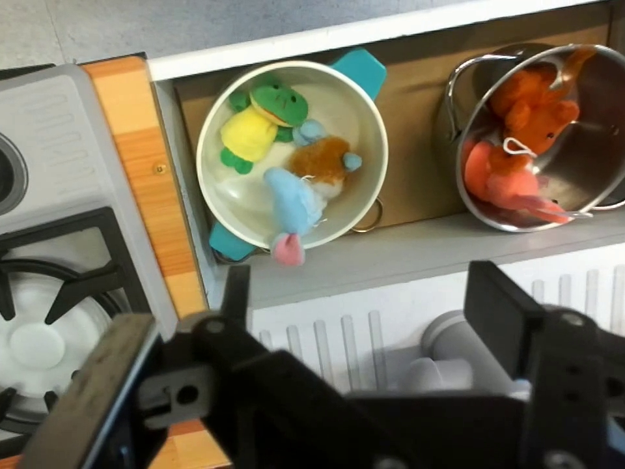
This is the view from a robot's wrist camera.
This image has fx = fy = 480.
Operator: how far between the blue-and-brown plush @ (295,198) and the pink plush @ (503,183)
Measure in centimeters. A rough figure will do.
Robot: Just about 15 centimeters.
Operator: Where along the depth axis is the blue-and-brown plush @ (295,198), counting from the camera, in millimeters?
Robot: Its depth is about 326 millimeters.
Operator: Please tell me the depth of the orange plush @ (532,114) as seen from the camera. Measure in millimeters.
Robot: The orange plush @ (532,114) sits about 350 millimeters away.
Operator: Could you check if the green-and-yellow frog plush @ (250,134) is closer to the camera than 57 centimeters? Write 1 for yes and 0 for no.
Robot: 1
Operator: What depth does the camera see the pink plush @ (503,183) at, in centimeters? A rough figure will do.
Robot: Close to 36 centimeters.
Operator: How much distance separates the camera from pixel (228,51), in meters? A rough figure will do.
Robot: Its depth is about 0.27 meters.
